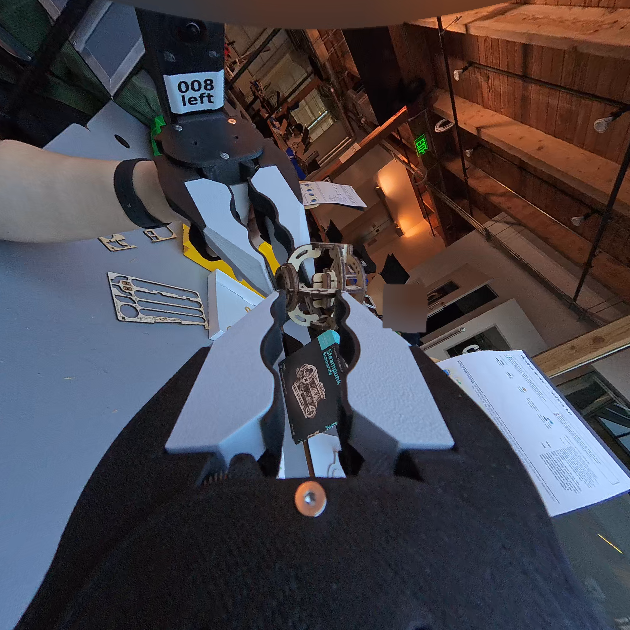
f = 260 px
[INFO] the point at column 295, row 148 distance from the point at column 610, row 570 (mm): 6619
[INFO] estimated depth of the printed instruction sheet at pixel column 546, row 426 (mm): 479
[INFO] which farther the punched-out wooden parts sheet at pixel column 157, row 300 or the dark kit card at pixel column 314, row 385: dark kit card
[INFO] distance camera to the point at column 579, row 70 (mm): 2436
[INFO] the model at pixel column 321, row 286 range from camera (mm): 158
